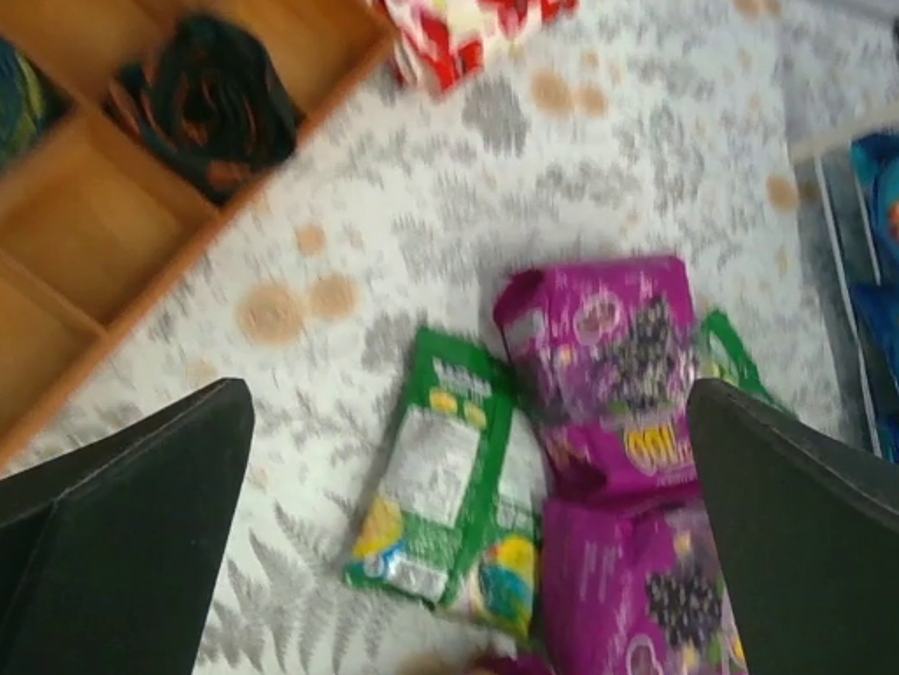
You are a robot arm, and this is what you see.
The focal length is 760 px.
Q1. Going by the picture, should the purple bag at (608, 360) be shifted left or right to make it more off-centre?
A1. right

Q2. Does the right half of the photo contain less or more of the purple bag at (608, 360) than the left half?
A2. more

